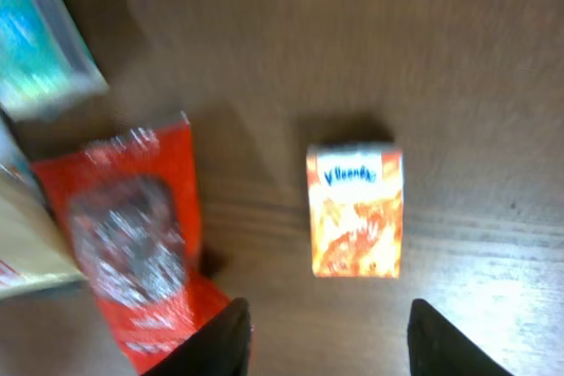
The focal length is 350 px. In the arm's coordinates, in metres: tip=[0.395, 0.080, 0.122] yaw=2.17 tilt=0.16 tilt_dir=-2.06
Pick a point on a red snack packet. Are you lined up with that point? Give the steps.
Red snack packet: at (119, 186)
Spot straight below the gripper: (341, 206)
Error right in the image ≈ -0.128 m
Error up in the image ≈ 0.006 m
Image right, in the arm's axes = (cos(yaw), sin(yaw)) = (cos(2.17), sin(2.17)) = (-0.564, 0.826)
Image up, in the arm's axes = (-sin(yaw), cos(yaw)) = (-0.826, -0.564)
Move = error right × image right + error up × image up = -0.128 × (-0.564, 0.826) + 0.006 × (-0.826, -0.564) = (0.067, -0.109) m
Target = tip + move = (0.395, 0.080) + (0.067, -0.109) = (0.462, -0.029) m
Distance to move = √(0.067² + (-0.109)²) = 0.128 m
Lined up (within 0.02 m)? 0.128 ≥ 0.02, so no
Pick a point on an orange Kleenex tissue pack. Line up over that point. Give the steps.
Orange Kleenex tissue pack: at (355, 173)
Spot straight below the gripper: (341, 206)
Error right in the image ≈ 0.006 m
Error up in the image ≈ 0.018 m
Image right, in the arm's axes = (cos(yaw), sin(yaw)) = (cos(2.17), sin(2.17)) = (-0.564, 0.826)
Image up, in the arm's axes = (-sin(yaw), cos(yaw)) = (-0.826, -0.564)
Move = error right × image right + error up × image up = 0.006 × (-0.564, 0.826) + 0.018 × (-0.826, -0.564) = (-0.018, -0.005) m
Target = tip + move = (0.395, 0.080) + (-0.018, -0.005) = (0.377, 0.075) m
Distance to move = √((-0.018)² + (-0.005)²) = 0.019 m
Already lined up (within 0.02 m)? 0.019 < 0.02, so yes
